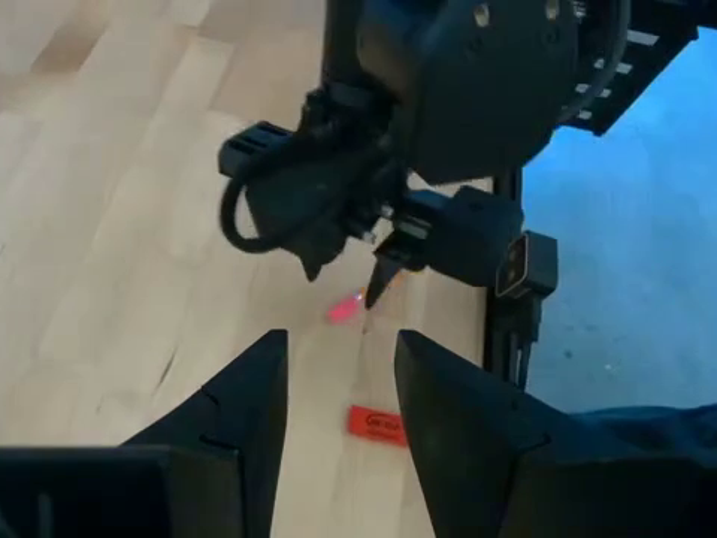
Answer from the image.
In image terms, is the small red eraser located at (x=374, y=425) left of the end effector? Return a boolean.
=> False
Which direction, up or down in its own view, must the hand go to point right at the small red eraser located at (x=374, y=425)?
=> Shift down.
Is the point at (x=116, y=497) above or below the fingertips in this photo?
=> In the photo, the point at (x=116, y=497) is below the fingertips.
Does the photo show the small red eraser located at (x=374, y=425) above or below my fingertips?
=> The small red eraser located at (x=374, y=425) appears below the fingertips in the photo.
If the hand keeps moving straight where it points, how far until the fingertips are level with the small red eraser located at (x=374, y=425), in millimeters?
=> Estimated 193 millimetres.
